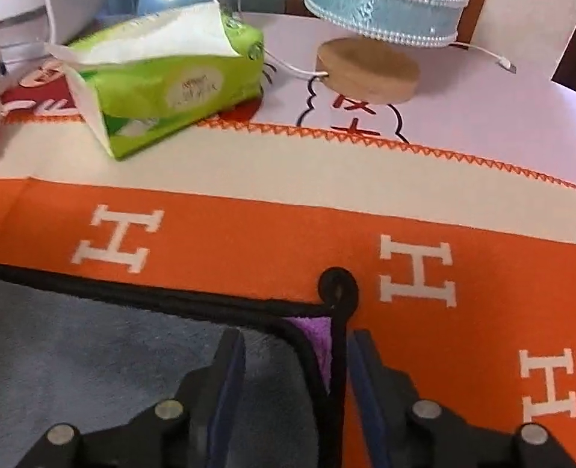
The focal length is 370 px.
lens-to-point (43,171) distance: 227 millimetres
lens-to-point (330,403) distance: 140 millimetres
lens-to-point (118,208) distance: 212 millimetres
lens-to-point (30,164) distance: 230 millimetres
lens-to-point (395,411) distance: 79 millimetres
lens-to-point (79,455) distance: 61 millimetres
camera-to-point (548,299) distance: 193 millimetres
